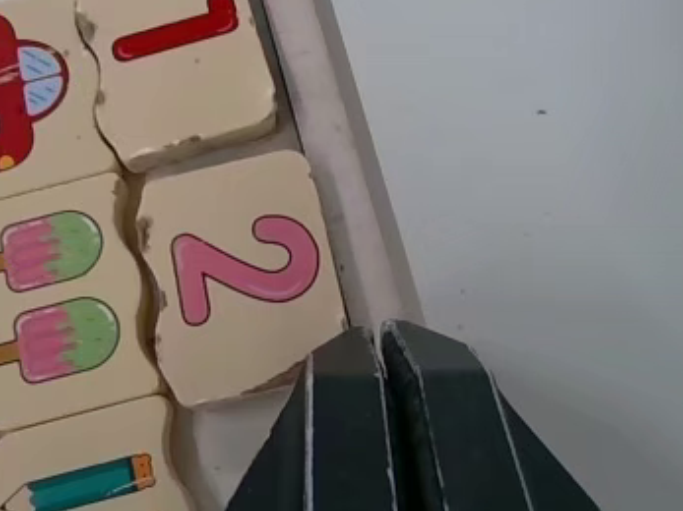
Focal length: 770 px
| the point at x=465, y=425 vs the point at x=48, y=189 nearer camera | the point at x=465, y=425 |
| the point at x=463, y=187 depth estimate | 12 cm |
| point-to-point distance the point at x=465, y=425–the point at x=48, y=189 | 8 cm |
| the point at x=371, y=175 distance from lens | 12 cm |
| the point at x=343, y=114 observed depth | 12 cm |
